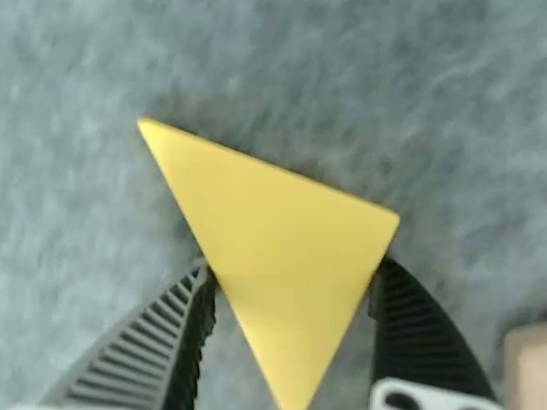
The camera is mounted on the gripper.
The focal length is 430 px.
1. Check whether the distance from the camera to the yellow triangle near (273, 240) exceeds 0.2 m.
no
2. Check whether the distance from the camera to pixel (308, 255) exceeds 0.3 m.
no
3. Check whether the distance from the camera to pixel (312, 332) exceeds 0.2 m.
no
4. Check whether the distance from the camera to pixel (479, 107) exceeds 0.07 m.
yes
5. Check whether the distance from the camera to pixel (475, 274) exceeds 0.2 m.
no
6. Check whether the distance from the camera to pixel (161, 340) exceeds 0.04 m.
yes
